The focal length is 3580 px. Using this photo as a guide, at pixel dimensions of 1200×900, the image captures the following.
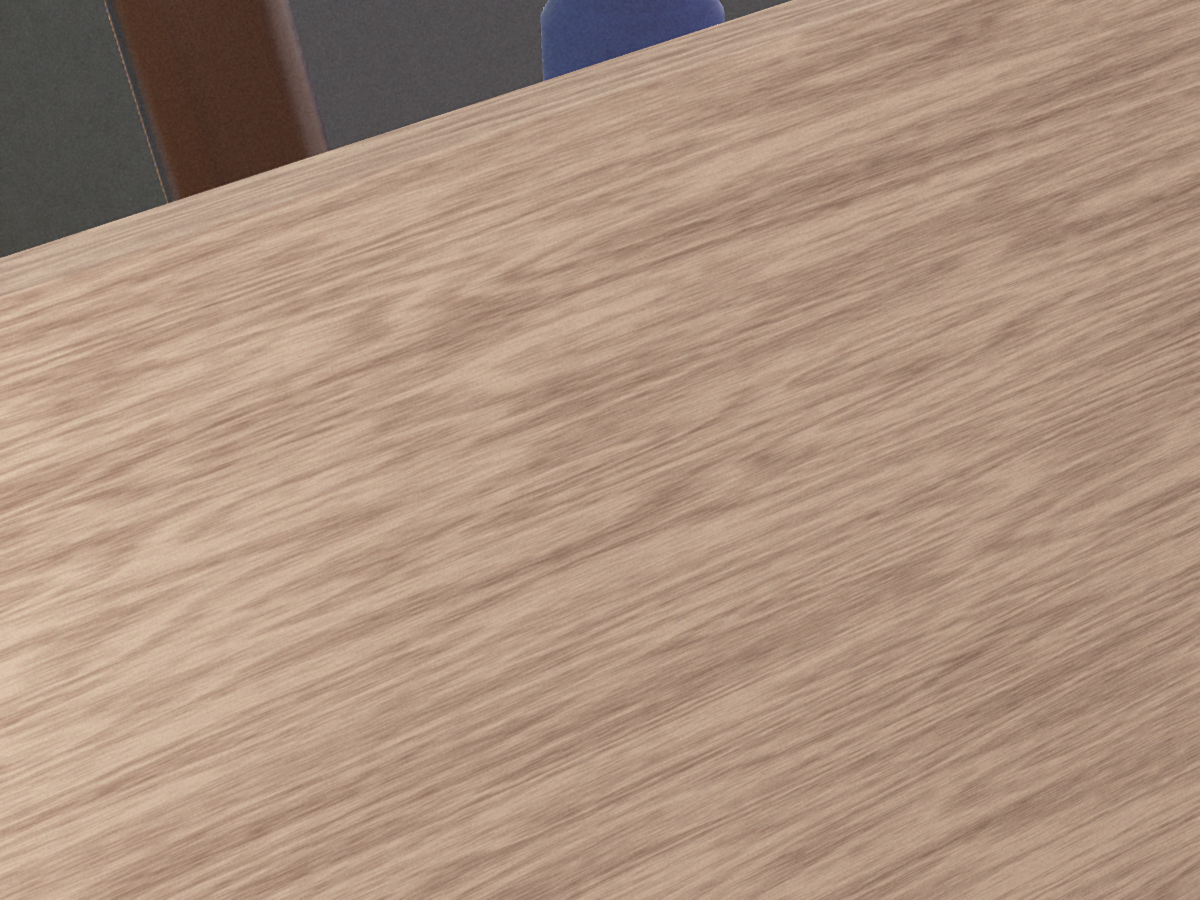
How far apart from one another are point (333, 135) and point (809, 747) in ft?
5.278

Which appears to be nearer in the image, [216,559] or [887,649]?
[216,559]

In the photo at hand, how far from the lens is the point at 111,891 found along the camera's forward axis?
96.7cm

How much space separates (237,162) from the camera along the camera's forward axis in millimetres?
1286

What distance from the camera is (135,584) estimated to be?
0.934 metres

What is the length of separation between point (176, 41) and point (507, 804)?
1.138 ft

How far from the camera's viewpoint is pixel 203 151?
4.212 ft

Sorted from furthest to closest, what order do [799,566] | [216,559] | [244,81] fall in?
[244,81], [799,566], [216,559]

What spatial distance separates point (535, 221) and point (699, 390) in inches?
3.59

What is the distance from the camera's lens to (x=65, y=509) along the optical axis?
0.911 m

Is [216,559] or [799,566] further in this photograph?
[799,566]

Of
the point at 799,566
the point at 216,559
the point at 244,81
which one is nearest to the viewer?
the point at 216,559

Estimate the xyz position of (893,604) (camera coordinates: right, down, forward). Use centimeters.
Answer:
(9.3, 4.9, 113.2)

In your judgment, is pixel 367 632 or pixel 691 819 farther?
pixel 691 819

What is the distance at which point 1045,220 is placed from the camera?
3.648 ft

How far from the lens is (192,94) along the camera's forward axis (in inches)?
50.08

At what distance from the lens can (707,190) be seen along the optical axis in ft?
3.329

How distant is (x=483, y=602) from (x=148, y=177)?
173.5 cm

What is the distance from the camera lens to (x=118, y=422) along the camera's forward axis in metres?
0.912

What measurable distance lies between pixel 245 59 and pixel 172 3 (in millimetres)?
34

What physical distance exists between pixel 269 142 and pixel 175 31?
5.5cm

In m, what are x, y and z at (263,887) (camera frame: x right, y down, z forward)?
(-0.094, 0.123, 1.003)

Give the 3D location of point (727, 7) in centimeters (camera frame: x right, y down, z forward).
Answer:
(10.3, -35.8, 289.1)
